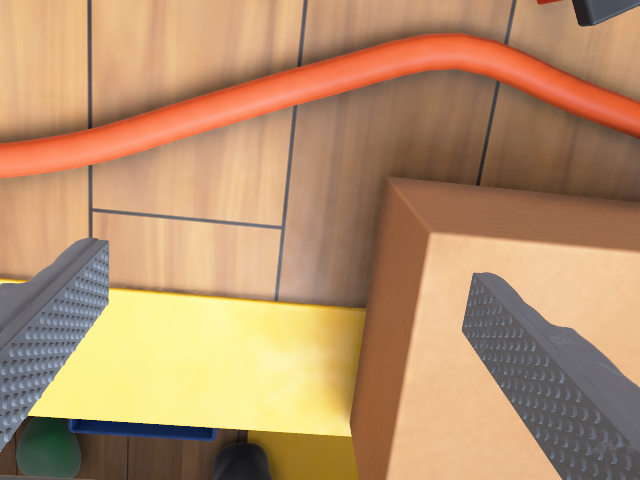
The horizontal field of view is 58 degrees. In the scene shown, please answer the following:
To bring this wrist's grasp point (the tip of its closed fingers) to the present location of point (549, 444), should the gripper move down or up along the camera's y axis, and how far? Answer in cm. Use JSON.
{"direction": "down", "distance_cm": 3.5}

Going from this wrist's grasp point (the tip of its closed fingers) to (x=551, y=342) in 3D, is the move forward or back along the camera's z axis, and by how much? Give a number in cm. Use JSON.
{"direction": "back", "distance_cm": 5.1}

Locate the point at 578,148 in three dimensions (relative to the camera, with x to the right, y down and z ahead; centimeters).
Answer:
(16.2, -5.7, 36.1)

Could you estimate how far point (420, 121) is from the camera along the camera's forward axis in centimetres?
35.1

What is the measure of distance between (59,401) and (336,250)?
21.5 cm

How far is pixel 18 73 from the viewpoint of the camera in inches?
13.02

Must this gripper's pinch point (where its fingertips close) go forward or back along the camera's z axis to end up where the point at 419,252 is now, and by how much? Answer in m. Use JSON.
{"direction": "forward", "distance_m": 0.052}

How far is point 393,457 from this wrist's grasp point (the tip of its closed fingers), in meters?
0.124

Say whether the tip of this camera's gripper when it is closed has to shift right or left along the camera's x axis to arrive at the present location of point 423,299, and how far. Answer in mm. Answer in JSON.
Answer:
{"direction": "right", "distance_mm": 56}

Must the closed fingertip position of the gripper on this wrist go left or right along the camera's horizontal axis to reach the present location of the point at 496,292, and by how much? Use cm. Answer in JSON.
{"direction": "right", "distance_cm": 6.8}

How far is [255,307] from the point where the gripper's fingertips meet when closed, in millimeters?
175

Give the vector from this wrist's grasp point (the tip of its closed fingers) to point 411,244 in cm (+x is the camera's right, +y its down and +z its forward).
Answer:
(5.4, -1.5, 6.8)

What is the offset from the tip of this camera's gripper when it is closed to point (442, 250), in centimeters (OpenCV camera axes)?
(6.3, -1.3, 4.1)

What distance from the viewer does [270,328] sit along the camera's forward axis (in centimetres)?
38.2

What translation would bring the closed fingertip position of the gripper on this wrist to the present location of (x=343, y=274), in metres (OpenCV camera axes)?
(0.025, 0.006, 0.171)

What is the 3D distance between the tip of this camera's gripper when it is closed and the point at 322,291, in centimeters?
17.5

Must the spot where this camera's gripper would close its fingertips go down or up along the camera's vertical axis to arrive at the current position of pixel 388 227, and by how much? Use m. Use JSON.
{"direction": "up", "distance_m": 0.024}

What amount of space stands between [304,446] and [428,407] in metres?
1.089

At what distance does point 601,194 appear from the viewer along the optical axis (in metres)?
0.371

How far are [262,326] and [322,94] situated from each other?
6.12 inches
